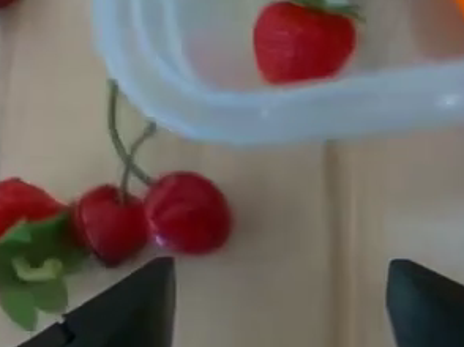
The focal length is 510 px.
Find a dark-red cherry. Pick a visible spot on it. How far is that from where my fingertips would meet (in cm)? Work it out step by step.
Where the fingertips would meet: pixel (283, 280), depth ≈ 11.0 cm
Dark-red cherry: pixel (188, 212), depth ≈ 13.1 cm
Forward = object depth - fingertip depth = 13.1 - 11.0 = 2.1 cm
Right of the fingertips ≈ -2.2 cm
Down from the fingertips ≈ -1.4 cm
Distance = √(forward² + right² + down²) = √(2.1² + (-2.2)² + (-1.4)²) = 3.3 cm
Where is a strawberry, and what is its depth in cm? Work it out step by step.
Position in the image: (303, 29)
Edges: (257, 22), (354, 47)
Size in pixels = √((354 - 257)² + (47 - 22)²) = 100 px
True size ≈ 2.6 cm
Distance from the camera = focal length · true size / size in pixels = 510 · 2.6 / 100 = 13.3 cm
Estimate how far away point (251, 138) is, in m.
0.079
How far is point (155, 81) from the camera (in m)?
0.081
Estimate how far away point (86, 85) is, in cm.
16.4
